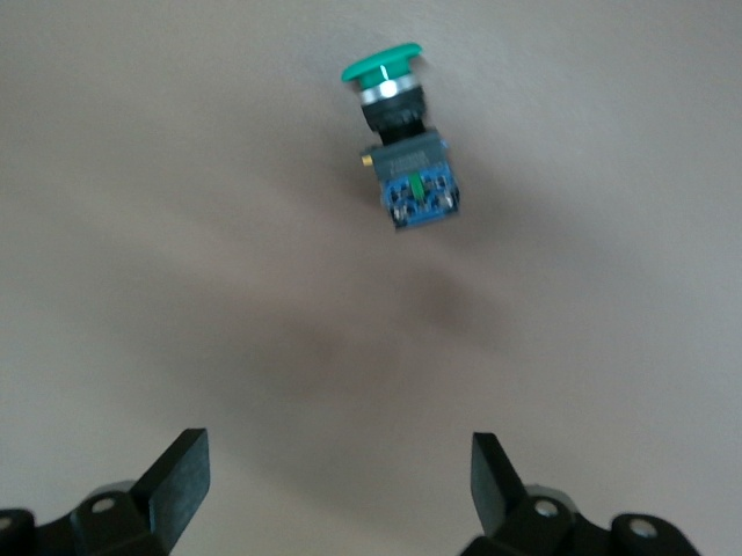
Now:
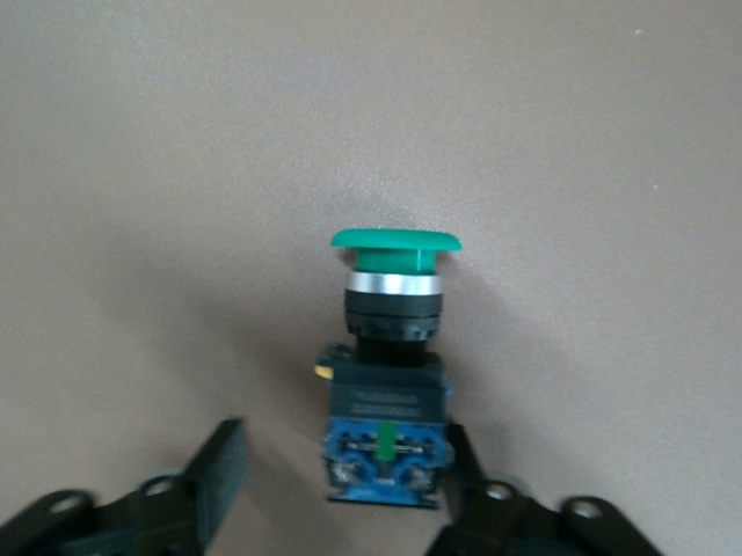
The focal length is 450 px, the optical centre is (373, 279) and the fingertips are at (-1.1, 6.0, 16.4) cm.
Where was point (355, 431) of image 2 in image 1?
[396, 185]
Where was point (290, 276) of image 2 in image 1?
[316, 103]
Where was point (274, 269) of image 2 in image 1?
[304, 101]
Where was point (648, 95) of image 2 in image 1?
out of view
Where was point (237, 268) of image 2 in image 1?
[280, 107]
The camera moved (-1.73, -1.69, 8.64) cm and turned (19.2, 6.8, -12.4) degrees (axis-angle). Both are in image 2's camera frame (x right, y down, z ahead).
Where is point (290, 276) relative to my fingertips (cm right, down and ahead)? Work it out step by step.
Match in image 1: (316, 103)
Lens distortion: small
Without the rotation = (316, 103) rotated by (-19.2, -6.8, 12.4) degrees = (288, 246)
Parallax in y = 246 - 276 = -30 px
Pixels from centre = 246 - 279 = -33 px
Depth = (focal length × move down - pixels from centre × move ahead) / parallax = (450 × (-1.69) - (-33) × 8.64) / (-30) = (-760.5 - (-285.12)) / (-30) = -475.38 / (-30) = 15.8 cm
Right of the camera = (x - centre x) × depth / focal length = (290 - 373) × 15.8 / 450 = -2.9 cm
Down from the camera = (y - centre y) × depth / focal length = (276 - 279) × 15.8 / 450 = -0.1 cm
Offset = (right, down, depth) - fingertips = (-2.9, -0.1, 15.8) - (-1.1, 6.0, 16.4) = (-1.8, -6.1, -0.6) cm
Is that point where the fingertips would close? no
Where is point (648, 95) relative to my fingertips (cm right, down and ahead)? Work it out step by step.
Match in image 1: out of view, so can't triangulate
Depth by eye ≈ 14.8 cm
Right of the camera ≈ 9.2 cm
Down from the camera ≈ -6.1 cm
Offset = (right, down, depth) - fingertips = (9.2, -6.1, 14.8) - (-1.1, 6.0, 16.4) = (10.3, -12.1, -1.6) cm
Is that point where the fingertips would close? no
